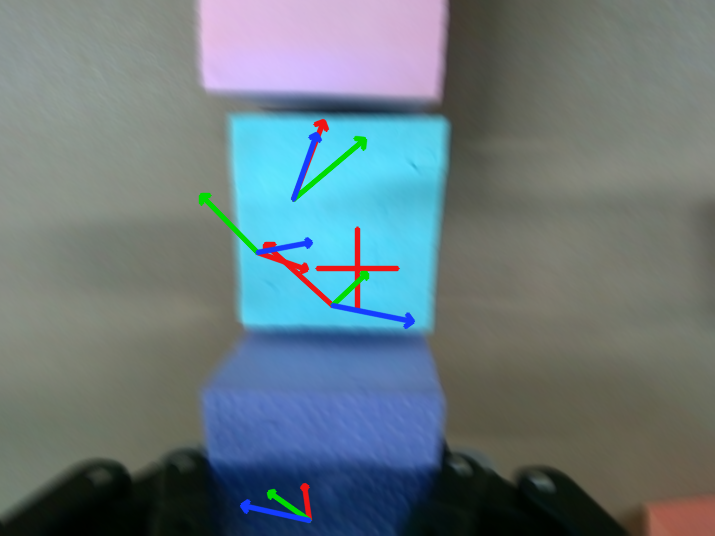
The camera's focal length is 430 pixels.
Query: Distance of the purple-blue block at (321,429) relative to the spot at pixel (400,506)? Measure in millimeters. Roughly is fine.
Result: approx. 30 millimeters
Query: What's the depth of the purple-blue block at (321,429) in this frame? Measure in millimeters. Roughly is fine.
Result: approx. 108 millimeters
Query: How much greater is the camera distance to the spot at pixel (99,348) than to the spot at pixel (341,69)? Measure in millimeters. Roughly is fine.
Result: approx. 92 millimeters
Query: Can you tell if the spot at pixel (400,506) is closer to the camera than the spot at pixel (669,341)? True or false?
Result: true
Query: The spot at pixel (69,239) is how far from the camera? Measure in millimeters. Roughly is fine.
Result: approx. 185 millimeters
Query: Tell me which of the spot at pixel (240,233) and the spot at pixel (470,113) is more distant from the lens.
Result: the spot at pixel (470,113)
